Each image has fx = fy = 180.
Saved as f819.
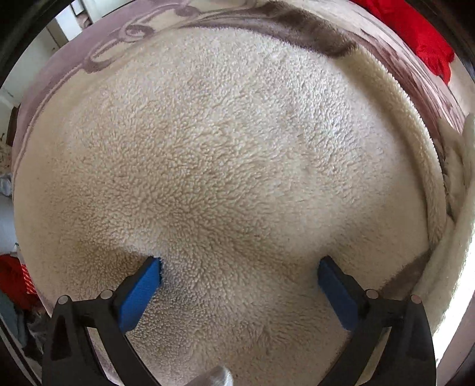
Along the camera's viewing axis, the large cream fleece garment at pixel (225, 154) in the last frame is 103 millimetres out.
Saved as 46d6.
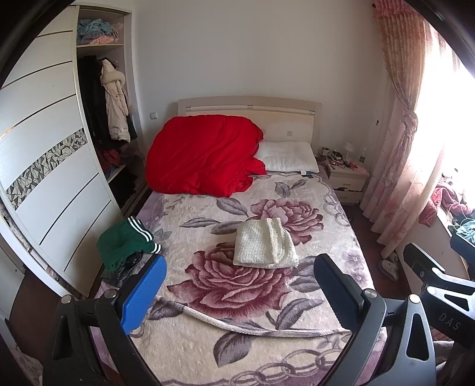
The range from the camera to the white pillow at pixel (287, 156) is 1457 millimetres.
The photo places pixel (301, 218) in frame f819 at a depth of 101 millimetres.
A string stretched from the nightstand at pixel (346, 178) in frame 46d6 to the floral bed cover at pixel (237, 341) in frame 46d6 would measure 1619 millimetres.
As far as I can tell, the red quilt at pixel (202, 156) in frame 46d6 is 1201 millimetres from the camera.
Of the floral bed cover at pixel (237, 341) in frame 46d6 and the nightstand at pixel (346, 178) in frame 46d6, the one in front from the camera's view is the floral bed cover.
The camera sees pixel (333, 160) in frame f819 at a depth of 104 millimetres.
